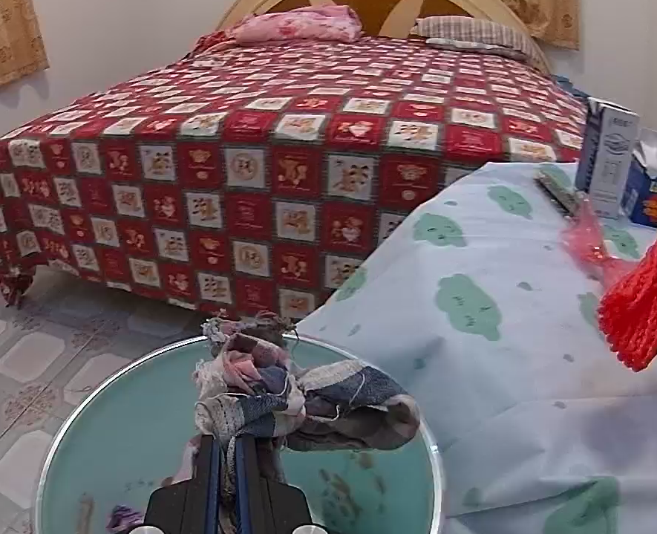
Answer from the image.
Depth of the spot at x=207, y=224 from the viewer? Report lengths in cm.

~92 centimetres

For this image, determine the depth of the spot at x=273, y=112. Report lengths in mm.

~820 millimetres

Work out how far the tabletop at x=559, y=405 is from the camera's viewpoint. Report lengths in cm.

~23 centimetres

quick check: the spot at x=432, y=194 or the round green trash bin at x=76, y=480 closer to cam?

the round green trash bin at x=76, y=480

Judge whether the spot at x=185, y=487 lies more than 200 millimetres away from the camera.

nope

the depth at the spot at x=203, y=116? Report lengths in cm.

~85 centimetres

